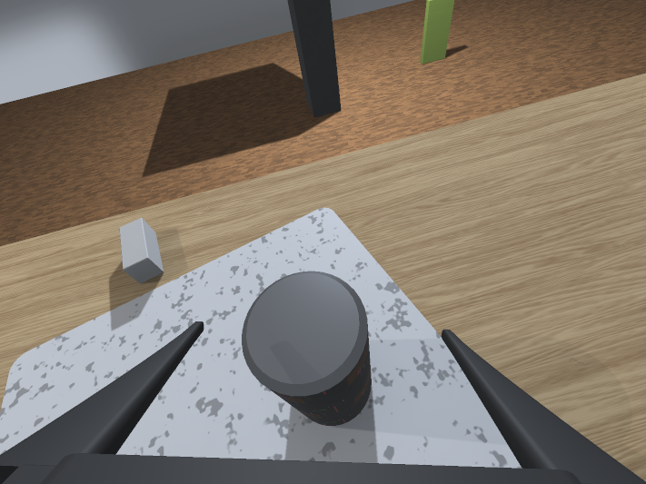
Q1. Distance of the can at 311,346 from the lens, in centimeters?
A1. 13.5 centimeters

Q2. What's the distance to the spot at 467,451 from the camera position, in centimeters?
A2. 19.5 centimeters

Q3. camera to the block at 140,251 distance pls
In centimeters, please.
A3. 32.5 centimeters

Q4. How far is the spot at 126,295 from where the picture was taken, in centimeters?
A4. 32.7 centimeters

